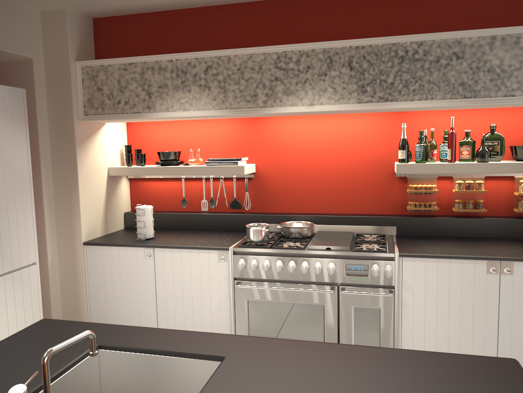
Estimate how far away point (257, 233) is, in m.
3.698
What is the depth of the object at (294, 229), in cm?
401.6
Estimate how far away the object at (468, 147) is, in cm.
372.6
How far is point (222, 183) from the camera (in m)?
4.444
